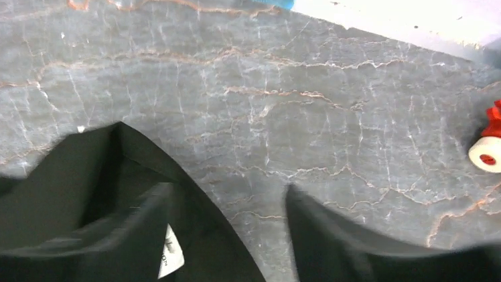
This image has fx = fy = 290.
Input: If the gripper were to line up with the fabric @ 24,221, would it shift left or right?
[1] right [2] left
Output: [2]
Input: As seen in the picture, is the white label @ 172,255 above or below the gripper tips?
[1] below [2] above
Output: [1]
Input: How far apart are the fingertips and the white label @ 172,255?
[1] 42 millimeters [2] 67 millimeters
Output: [2]
